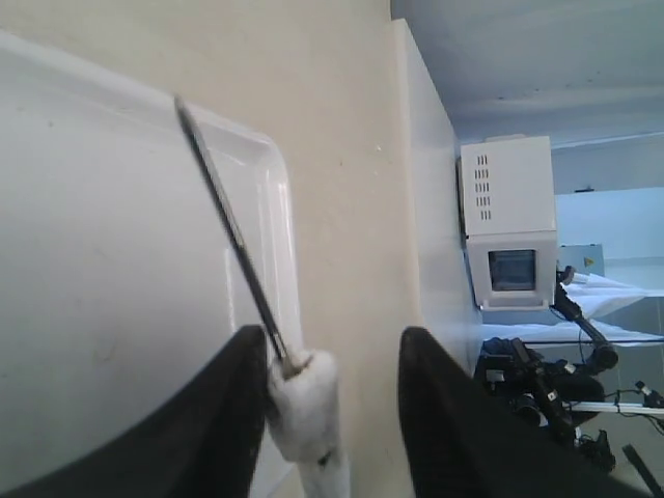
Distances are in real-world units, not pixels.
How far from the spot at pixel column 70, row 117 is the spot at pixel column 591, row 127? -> about 2.020 m
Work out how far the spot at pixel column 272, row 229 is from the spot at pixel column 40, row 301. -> about 0.161 m
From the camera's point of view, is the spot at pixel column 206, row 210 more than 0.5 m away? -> no
